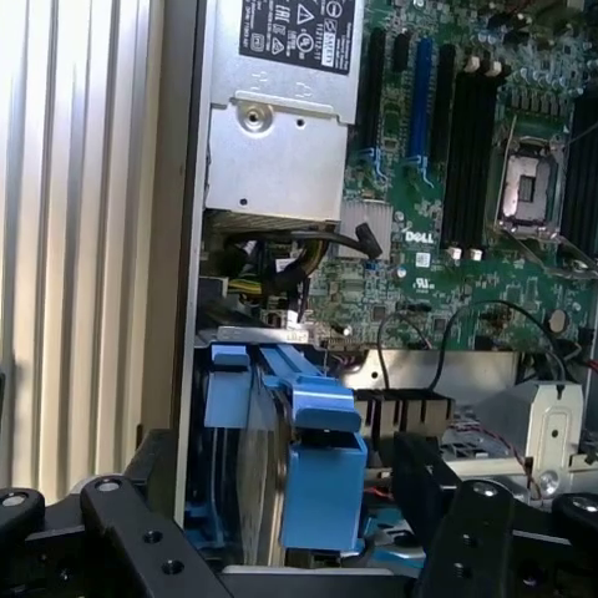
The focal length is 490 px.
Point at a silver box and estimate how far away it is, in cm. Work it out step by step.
Pixel: (282, 117)
Opposite edges: (211, 100), (355, 111)
Apparent size = √((355 - 211)² + (111 - 100)²) = 144 px
True size ≈ 6.6 cm
Distance from the camera = focal length · true size / apparent size = 490 · 6.6 / 144 = 22.5 cm
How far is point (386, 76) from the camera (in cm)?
38.1
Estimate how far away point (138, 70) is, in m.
0.358
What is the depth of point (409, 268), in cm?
40.5
